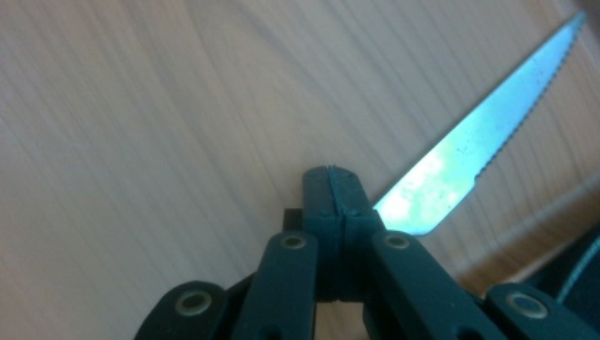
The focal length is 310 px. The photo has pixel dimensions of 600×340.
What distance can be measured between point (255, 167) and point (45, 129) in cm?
7.7

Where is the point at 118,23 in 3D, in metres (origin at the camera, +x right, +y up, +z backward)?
(-0.065, 0.053, -0.109)

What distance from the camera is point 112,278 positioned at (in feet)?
0.37

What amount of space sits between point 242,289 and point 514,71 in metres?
0.12

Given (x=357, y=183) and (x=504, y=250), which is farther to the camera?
(x=504, y=250)

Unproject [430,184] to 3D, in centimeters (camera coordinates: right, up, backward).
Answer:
(4.8, -0.5, -11.1)

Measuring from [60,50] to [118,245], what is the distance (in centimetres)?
7.3

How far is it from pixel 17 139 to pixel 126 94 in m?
0.04

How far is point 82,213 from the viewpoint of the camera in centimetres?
11.1

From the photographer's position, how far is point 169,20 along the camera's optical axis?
0.11m

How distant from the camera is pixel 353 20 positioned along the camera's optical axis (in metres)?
0.11

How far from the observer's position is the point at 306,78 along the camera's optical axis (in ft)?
0.36

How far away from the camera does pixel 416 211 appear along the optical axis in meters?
0.11

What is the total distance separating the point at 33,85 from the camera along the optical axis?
0.359ft

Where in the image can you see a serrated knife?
(464, 152)

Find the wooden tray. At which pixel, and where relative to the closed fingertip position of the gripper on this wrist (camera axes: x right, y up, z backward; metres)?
(142, 106), offset (-0.065, 0.031, 0.002)

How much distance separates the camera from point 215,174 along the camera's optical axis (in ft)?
0.37
